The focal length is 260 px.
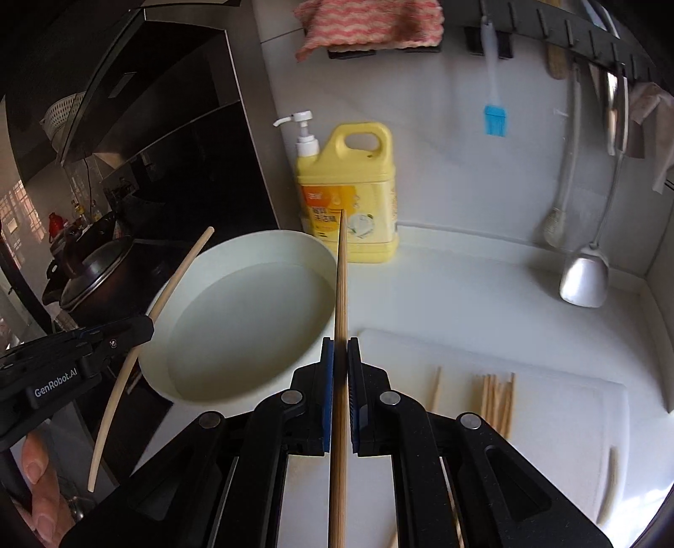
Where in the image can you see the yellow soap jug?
[350, 198]

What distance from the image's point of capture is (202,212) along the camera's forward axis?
1.606 ft

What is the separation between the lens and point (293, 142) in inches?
15.65

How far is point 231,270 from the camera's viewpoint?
0.418m

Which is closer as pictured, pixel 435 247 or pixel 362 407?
pixel 362 407

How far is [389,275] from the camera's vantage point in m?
0.392

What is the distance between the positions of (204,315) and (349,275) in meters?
0.234

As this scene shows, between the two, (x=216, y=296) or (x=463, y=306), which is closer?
(x=463, y=306)

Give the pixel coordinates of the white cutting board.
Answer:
[569,422]

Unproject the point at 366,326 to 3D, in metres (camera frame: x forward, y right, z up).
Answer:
(0.326, 0.035, -0.049)

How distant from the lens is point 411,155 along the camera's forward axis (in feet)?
1.129

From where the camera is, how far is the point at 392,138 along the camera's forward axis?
33.6 centimetres

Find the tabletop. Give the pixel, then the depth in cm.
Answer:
[464,287], 34.8 cm

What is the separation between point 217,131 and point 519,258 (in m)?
0.543

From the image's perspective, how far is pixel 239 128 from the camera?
322 millimetres

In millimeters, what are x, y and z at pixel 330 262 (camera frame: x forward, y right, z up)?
(325, -11, 32)

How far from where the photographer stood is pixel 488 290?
1.101ft

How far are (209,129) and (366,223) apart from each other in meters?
0.312

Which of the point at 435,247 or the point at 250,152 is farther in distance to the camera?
the point at 435,247

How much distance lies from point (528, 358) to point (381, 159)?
0.308 metres
